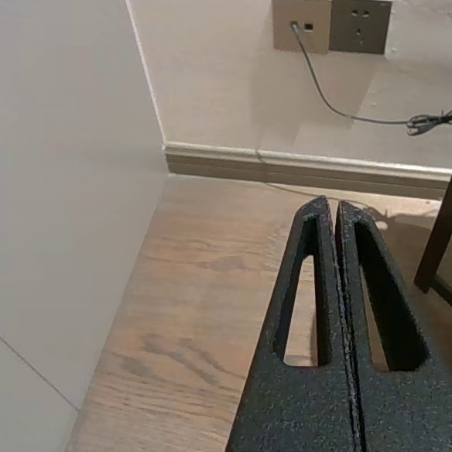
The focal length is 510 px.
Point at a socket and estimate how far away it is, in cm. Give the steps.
Location: (361, 13)
Edge pixels: (331, 22), (388, 26)
Span in pixels = sqrt((388 - 331)^2 + (26 - 22)^2) = 57 px
Real span ≈ 8.2 cm
Depth = focal length * real span / span in pixels = 510 * 8.2 / 57 = 73.4 cm
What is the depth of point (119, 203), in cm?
81.4
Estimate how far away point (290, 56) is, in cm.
79.5
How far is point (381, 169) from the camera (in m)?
0.966
